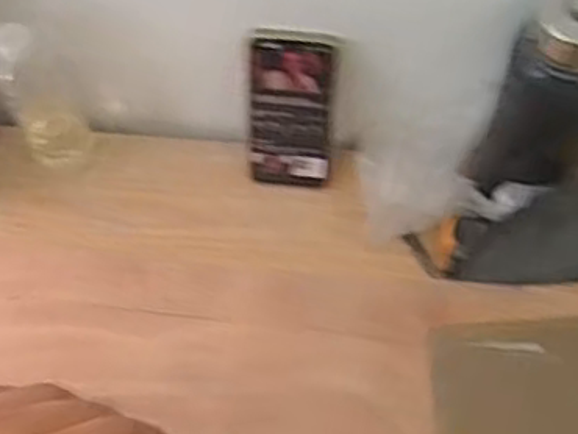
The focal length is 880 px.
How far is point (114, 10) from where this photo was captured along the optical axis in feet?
2.754

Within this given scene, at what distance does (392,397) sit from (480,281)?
0.434 feet

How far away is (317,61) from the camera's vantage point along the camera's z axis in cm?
76.9

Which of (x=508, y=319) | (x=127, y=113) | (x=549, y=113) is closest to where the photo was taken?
(x=549, y=113)

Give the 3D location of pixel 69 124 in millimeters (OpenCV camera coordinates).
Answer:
(-216, -91, 878)

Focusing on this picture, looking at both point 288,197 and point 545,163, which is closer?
point 545,163

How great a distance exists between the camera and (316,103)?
31.39 inches

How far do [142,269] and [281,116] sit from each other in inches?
7.70

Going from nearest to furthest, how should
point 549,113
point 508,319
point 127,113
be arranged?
point 549,113, point 508,319, point 127,113

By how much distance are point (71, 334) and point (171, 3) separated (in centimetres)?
32.3

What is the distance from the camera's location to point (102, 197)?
87.3 centimetres

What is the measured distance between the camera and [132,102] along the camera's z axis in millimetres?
879

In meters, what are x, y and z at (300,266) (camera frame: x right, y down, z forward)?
(0.011, 0.046, 0.815)

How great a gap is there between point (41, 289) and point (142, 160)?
0.532 feet

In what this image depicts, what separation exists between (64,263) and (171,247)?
0.105 metres

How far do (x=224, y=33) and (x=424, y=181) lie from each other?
0.781 feet

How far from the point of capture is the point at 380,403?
0.753 meters

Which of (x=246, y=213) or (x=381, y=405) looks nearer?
(x=381, y=405)

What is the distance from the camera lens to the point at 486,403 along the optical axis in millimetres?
746

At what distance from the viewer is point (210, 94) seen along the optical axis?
878 mm

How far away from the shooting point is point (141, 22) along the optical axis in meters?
0.849

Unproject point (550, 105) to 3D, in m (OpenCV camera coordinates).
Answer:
(0.202, -0.086, 0.692)
